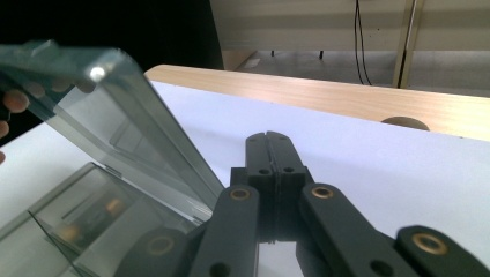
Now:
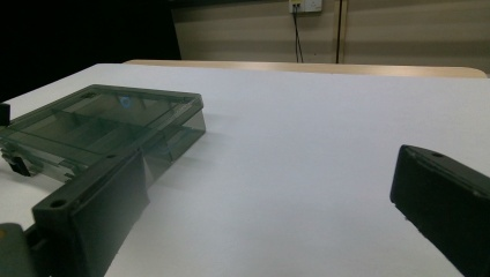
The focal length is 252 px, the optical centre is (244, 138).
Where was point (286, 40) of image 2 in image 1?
[342, 13]
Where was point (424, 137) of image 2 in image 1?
out of view
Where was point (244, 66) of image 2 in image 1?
[299, 87]
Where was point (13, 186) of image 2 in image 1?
out of view
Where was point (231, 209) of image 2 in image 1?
out of view
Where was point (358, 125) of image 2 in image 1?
out of view
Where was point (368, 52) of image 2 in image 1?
[453, 25]
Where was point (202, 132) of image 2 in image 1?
out of view
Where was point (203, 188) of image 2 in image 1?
out of view
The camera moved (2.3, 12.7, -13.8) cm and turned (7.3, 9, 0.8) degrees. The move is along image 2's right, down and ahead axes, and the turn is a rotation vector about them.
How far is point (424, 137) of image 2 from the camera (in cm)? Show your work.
Same point in image 1: out of view, so can't triangulate
Estimated depth ≈ 23.6 cm
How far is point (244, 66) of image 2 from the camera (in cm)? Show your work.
Same point in image 1: (299, 87)
Lens distortion: small
With the camera's turn undone = (299, 87) rotated by (-7.3, -9, -0.8) degrees = (257, 120)
Shift in y = 120 − 66 = 54 px
Pixels from centre = 120 − 138 = -18 px
Depth = (focal length × move down − pixels from centre × move ahead) / shift = (252 × 12.7 − (-18) × (-13.8)) / 54 = (3200.4 − 248.4) / 54 = 2952 / 54 = 54.7 cm
